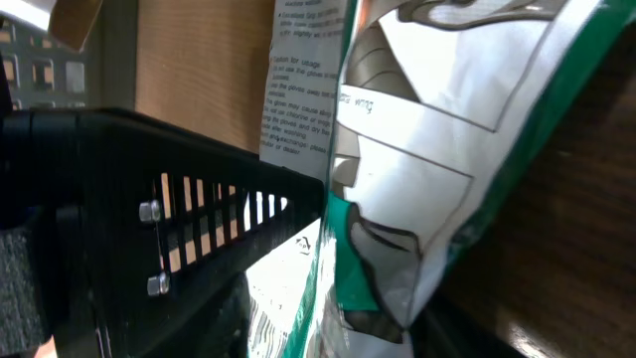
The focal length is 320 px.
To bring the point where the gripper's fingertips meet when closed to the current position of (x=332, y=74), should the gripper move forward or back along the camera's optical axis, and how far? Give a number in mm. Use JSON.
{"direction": "forward", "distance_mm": 32}

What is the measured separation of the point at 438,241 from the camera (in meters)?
0.08

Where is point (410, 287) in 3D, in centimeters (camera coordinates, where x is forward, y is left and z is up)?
(8.0, -2.4, -2.7)

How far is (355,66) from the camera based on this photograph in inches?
3.48

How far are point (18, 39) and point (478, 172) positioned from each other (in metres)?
0.34

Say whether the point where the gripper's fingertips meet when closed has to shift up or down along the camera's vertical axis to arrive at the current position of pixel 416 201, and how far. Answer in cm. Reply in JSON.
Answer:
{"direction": "up", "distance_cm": 2.9}

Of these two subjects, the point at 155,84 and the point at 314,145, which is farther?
the point at 155,84

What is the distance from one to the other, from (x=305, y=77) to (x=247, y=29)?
6.3 centimetres

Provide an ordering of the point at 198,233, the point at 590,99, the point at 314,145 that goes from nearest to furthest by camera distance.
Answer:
the point at 590,99 < the point at 198,233 < the point at 314,145

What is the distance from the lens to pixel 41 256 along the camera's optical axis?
7.4 centimetres

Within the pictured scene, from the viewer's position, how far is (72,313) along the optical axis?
0.08 metres

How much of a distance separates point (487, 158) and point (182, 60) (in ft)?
0.77

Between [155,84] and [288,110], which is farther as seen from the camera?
[155,84]

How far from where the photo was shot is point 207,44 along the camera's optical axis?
0.21 metres

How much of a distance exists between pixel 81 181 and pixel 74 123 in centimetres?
1.3

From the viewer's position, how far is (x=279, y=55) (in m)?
0.15

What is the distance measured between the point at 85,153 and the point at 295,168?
0.265 feet

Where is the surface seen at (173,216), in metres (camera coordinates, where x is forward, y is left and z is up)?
(0.089, 0.039, -0.011)

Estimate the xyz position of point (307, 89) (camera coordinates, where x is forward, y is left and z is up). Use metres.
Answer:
(0.135, 0.003, 0.037)

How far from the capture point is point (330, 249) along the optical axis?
95 mm

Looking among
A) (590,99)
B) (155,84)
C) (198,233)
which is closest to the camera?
(590,99)

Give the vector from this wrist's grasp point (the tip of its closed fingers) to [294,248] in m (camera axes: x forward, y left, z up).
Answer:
(0.042, 0.008, 0.005)

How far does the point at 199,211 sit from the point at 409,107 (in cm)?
6.5

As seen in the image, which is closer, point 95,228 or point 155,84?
point 95,228

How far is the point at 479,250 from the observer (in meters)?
0.09

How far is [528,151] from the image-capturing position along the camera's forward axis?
0.07 meters

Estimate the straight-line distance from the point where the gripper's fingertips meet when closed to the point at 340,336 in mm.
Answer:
15
